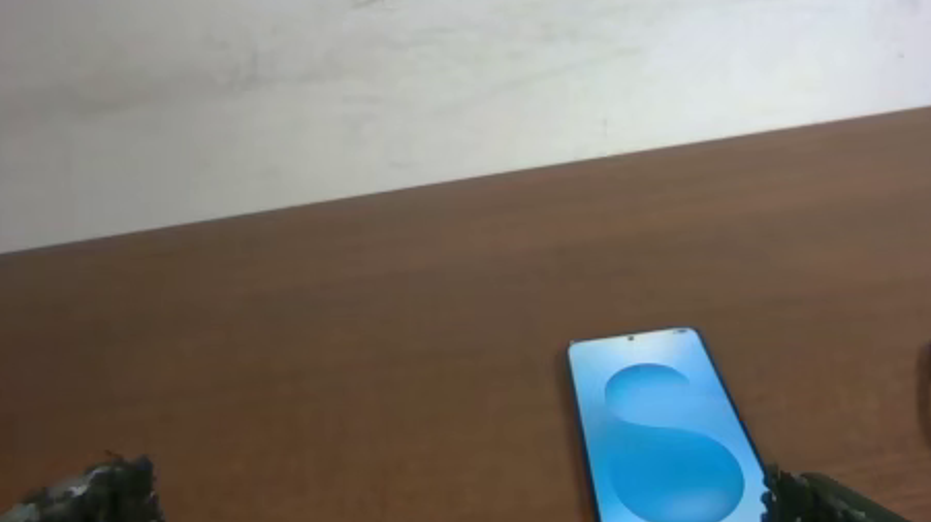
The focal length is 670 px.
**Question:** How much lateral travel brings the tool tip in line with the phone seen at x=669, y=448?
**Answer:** That's 9.0 cm right.

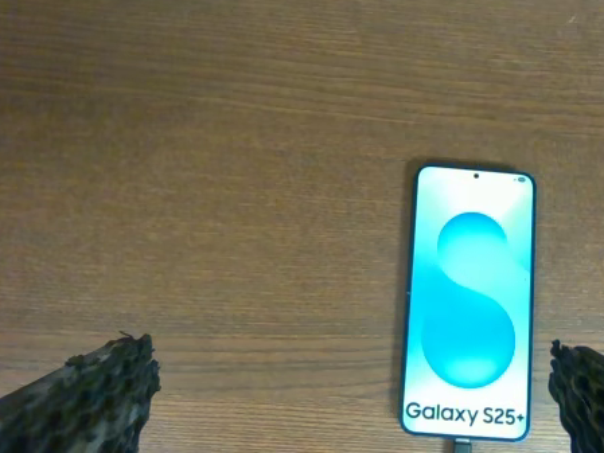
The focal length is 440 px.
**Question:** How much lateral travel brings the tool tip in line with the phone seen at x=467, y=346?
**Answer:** That's 6.2 cm right.

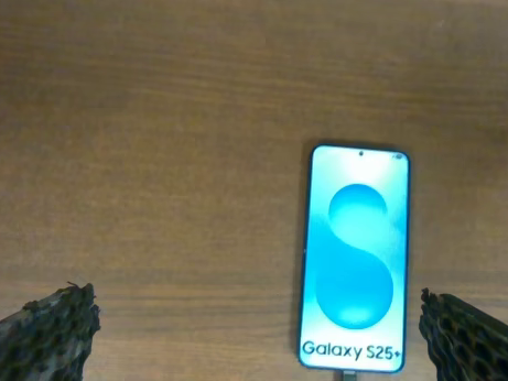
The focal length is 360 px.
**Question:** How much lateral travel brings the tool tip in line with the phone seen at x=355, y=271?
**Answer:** That's 6.5 cm right.

